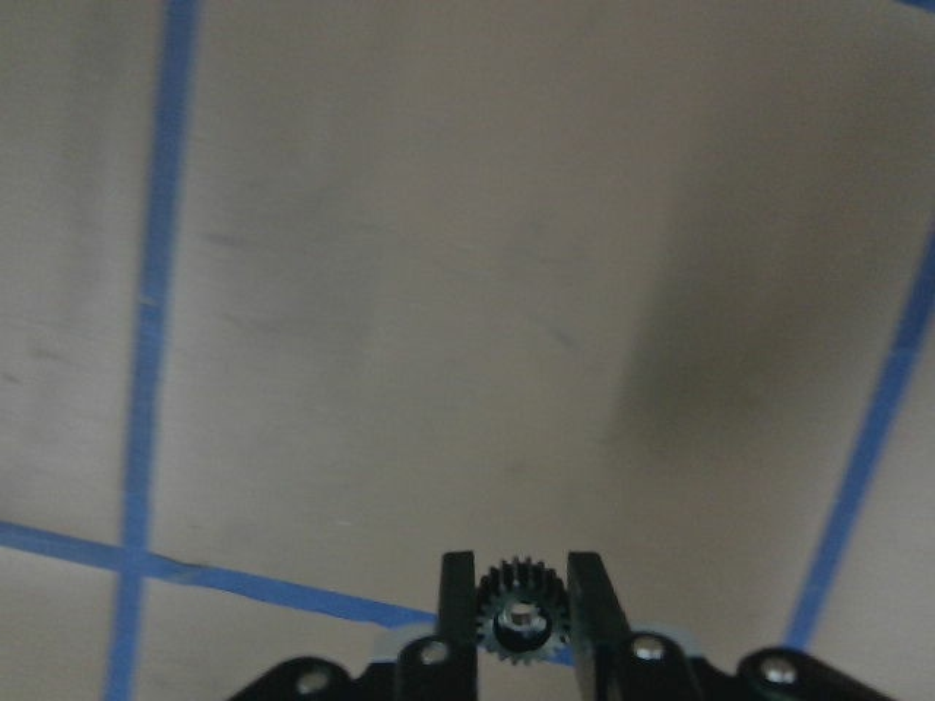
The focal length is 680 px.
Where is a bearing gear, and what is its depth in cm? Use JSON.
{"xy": [523, 627], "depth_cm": 14.5}
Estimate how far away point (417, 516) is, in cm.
23.6
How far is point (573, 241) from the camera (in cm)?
21.1
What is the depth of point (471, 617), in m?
0.125
